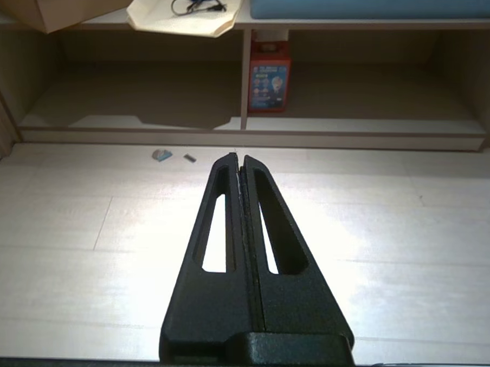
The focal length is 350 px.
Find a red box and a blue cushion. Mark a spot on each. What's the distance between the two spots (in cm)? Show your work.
Red box: at (270, 59), depth ≈ 111.1 cm
Blue cushion: at (280, 0), depth ≈ 90.0 cm
Gap across the image ≈ 8.2 cm
Depth gap = 111.1 − 90.0 = 21.1 cm
Distance = √(gap across the image² + depth gap²) = √(8.2² + 21.1²) = 22.6 cm
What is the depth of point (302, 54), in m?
1.464
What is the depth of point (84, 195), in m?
1.070
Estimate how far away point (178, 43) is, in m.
1.444
